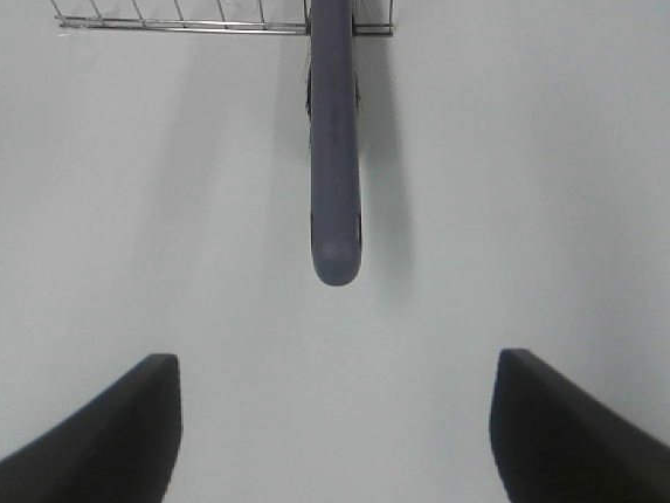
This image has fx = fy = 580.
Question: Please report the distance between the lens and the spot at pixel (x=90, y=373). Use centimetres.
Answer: It's about 41.3 cm away.

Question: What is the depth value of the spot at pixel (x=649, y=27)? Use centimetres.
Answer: 49.6 cm from the camera.

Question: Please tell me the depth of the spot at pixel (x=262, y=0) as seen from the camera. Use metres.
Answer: About 0.515 m from the camera.

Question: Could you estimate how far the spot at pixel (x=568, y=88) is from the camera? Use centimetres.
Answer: I'd say 47.9 cm.

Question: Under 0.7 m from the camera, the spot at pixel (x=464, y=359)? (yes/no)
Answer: yes

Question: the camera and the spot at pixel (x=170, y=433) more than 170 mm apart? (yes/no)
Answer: no

